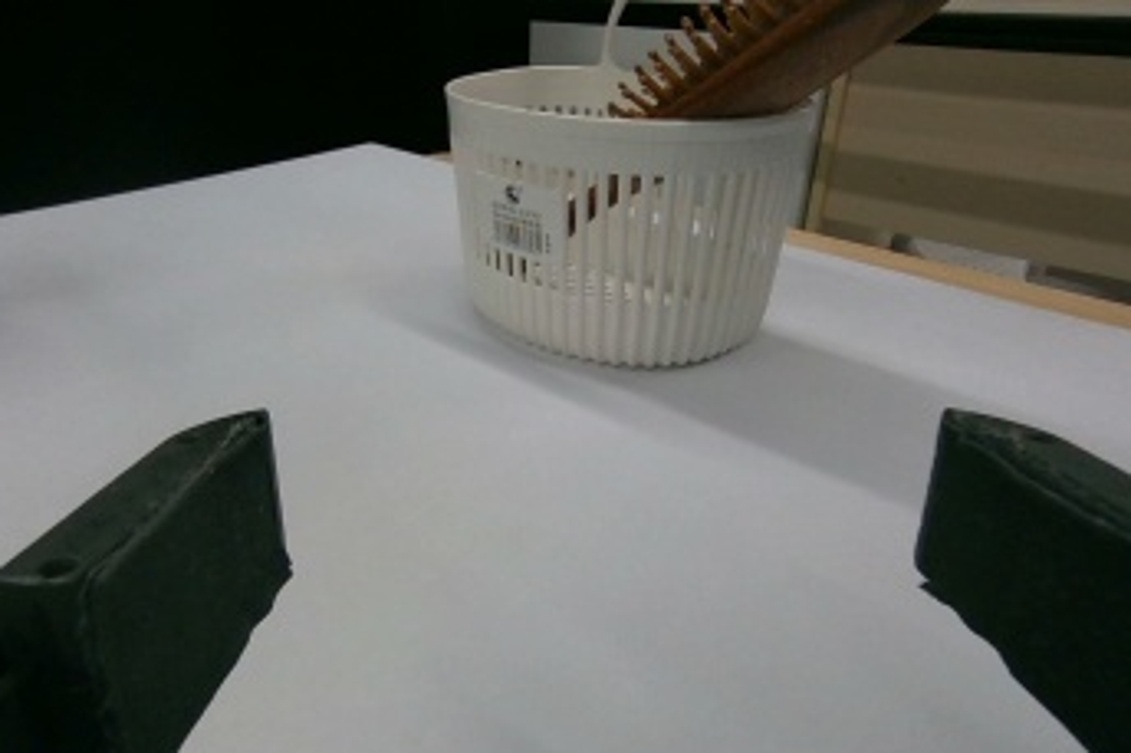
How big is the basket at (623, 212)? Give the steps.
Physical size: about 13.6 cm
Edges: (458, 189), (779, 243)
Size in pixels = sqrt((779 - 458)^2 + (243 - 189)^2) = 326 px
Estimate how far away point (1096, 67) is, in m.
1.073
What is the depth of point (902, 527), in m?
0.216
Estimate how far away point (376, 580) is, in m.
0.198
